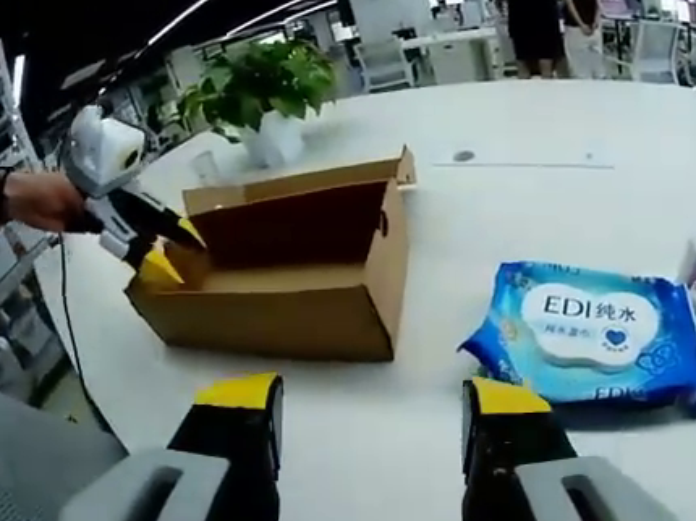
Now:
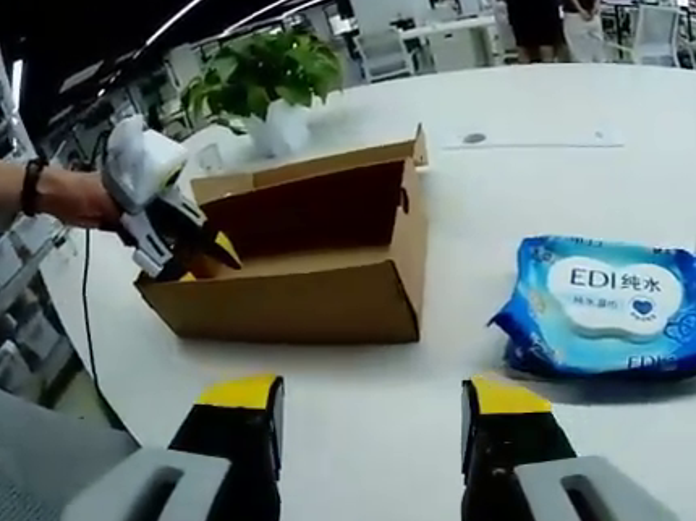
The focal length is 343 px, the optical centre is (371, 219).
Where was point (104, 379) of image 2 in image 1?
[90, 381]
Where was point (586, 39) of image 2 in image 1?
[586, 53]
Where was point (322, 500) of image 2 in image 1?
[294, 509]
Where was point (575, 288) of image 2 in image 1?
[548, 316]
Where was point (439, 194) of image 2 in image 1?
[424, 214]
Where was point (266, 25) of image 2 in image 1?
[268, 29]
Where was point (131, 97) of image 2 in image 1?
[132, 97]
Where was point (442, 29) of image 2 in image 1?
[442, 40]
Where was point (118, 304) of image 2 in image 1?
[106, 309]
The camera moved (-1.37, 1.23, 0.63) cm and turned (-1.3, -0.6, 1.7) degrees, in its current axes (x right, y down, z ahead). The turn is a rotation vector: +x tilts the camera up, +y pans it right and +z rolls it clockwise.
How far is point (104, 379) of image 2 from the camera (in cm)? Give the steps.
In image 1: (90, 381)
Lens distortion: too large to triangulate
Estimated depth ≈ 30.2 cm
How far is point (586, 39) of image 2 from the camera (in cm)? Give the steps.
In image 1: (586, 53)
Lens distortion: too large to triangulate
Estimated depth ≈ 201.4 cm
